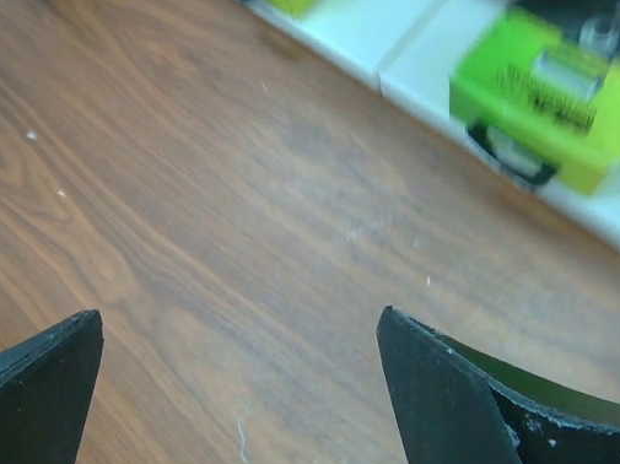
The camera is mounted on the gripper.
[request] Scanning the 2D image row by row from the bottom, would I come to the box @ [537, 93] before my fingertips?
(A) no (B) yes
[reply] A
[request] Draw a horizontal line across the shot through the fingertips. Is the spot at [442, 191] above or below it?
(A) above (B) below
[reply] A
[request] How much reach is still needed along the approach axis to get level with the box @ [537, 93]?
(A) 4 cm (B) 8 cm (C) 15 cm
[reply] C
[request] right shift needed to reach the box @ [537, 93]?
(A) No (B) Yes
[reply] B
